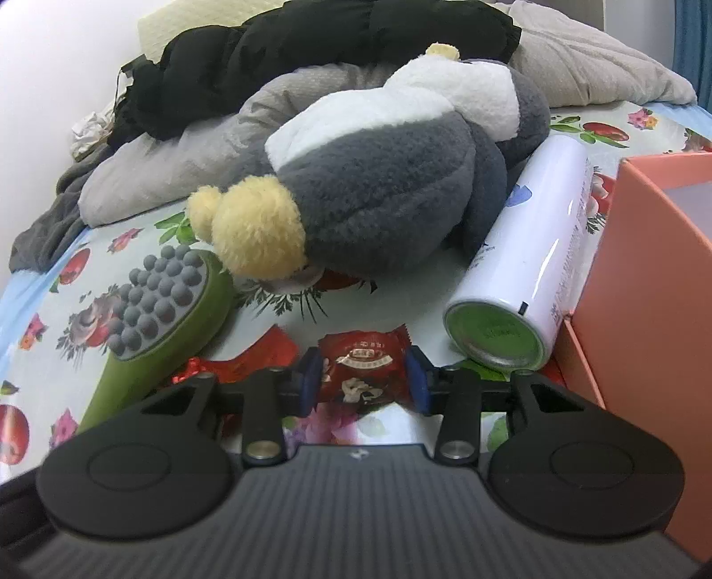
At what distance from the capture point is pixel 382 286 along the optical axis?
0.226 m

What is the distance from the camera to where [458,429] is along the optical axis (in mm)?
70

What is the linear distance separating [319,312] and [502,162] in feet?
0.559

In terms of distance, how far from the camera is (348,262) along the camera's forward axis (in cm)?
16.5

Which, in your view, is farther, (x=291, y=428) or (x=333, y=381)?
(x=291, y=428)

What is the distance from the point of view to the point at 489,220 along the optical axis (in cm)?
19.9

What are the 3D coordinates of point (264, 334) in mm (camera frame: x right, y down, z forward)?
(-64, 38, 214)

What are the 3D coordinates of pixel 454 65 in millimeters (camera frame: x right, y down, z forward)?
(76, -172, 220)

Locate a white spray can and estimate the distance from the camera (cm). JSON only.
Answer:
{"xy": [529, 285], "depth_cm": 13.7}

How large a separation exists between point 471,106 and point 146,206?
0.431 m

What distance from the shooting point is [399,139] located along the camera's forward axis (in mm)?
155

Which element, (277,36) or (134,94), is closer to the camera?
(277,36)

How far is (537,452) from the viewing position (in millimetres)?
55

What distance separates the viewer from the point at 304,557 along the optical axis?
0.036 meters

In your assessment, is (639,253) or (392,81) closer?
(639,253)

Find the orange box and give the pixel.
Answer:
(645, 311)

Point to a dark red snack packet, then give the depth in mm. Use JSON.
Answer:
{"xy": [363, 369], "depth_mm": 144}

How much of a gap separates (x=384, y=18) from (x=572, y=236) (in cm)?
30.8

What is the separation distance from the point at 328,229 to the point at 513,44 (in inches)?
14.90

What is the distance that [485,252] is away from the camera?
163 mm
